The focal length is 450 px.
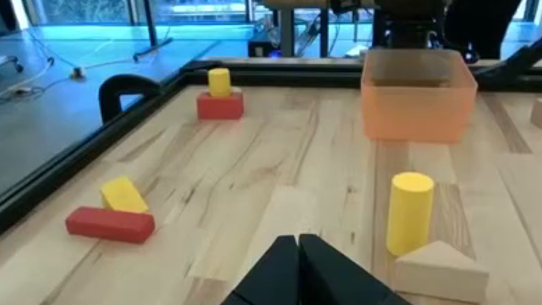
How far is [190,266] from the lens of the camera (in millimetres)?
349

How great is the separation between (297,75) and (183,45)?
4.027 meters

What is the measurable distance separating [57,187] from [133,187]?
10.6 cm

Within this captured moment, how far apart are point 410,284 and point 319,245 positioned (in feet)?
0.788

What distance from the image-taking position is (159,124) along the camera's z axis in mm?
629

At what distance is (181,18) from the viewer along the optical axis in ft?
16.007

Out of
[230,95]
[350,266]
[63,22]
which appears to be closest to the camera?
[350,266]

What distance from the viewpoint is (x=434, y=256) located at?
305 millimetres

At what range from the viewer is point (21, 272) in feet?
1.148

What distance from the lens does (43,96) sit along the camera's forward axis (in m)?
3.678

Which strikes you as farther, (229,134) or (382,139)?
(229,134)

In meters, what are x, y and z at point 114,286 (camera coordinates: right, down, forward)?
(-0.118, 0.101, 0.331)

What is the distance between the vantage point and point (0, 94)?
11.740 ft

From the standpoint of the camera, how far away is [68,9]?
16.181 feet

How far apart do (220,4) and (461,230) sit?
4.750m

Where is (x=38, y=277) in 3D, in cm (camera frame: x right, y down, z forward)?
(-18.3, 9.9, 34.2)

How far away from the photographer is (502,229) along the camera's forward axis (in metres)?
0.379

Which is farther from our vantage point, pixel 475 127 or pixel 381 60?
pixel 381 60

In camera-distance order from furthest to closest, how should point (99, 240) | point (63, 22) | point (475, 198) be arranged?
point (63, 22)
point (475, 198)
point (99, 240)

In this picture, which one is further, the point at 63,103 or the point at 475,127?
the point at 63,103

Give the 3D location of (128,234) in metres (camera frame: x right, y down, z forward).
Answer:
(-0.121, 0.070, 0.378)

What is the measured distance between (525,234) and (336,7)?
1.079ft

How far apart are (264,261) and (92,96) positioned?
3.810 m
